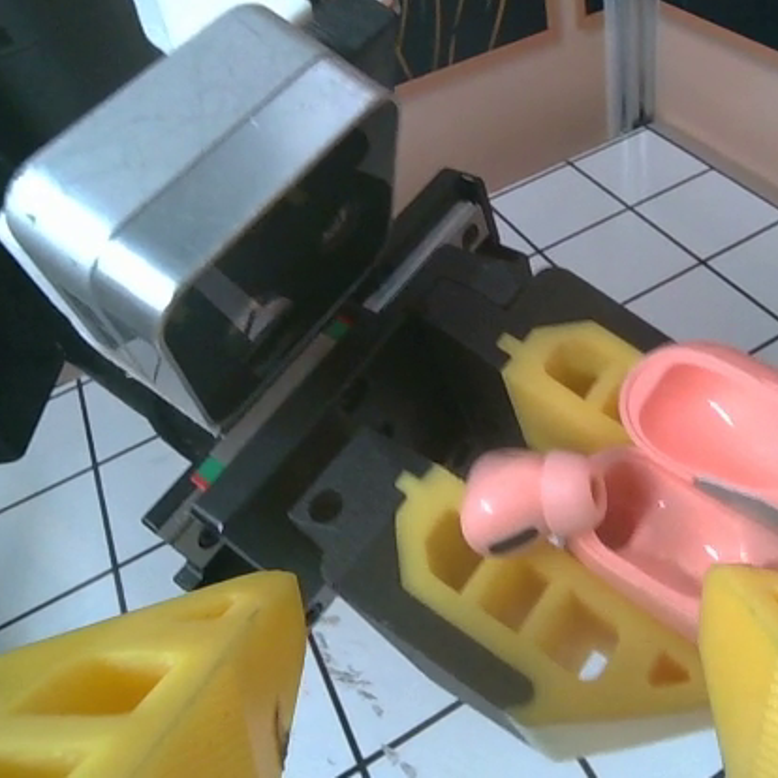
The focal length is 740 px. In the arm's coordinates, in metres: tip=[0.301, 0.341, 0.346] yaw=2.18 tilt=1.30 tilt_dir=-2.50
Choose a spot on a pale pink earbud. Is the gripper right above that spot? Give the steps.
Pale pink earbud: at (525, 497)
Spot straight below the gripper: (519, 689)
Offset right in the picture: about 0.004 m
Offset up in the picture: about 0.018 m
Picture right, in the arm's axes = (cos(yaw), sin(yaw)) = (cos(2.18), sin(2.18)) = (-0.572, 0.820)
Picture up, in the arm's axes = (-sin(yaw), cos(yaw)) = (-0.820, -0.572)
Move = offset right * picture right + offset up * picture up = 0.004 * (-0.572, 0.820) + 0.018 * (-0.820, -0.572) = (-0.017, -0.007) m
Target = tip + move = (0.301, 0.341) + (-0.017, -0.007) = (0.284, 0.334) m
Length of the move = sqrt((-0.017)^2 + (-0.007)^2) = 0.018 m
Lined up (within 0.02 m)? 0.018 < 0.02, so yes
